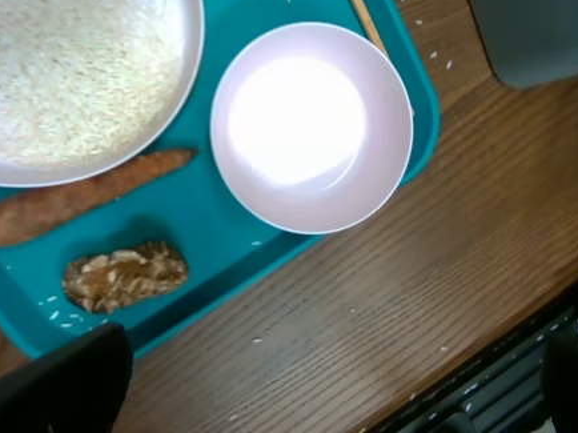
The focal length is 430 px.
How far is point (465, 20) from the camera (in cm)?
32.2
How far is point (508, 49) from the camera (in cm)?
30.9
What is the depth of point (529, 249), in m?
0.365
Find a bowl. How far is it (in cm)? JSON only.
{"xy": [312, 125], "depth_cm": 29.1}
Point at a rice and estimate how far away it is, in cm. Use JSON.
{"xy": [45, 45], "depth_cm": 23.4}
